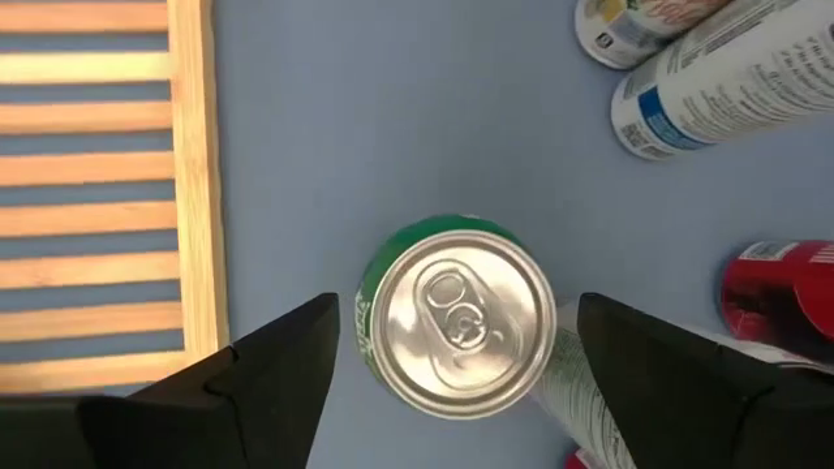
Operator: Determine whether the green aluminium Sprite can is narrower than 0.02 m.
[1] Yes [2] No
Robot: 2
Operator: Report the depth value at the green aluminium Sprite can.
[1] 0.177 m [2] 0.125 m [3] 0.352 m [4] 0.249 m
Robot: 2
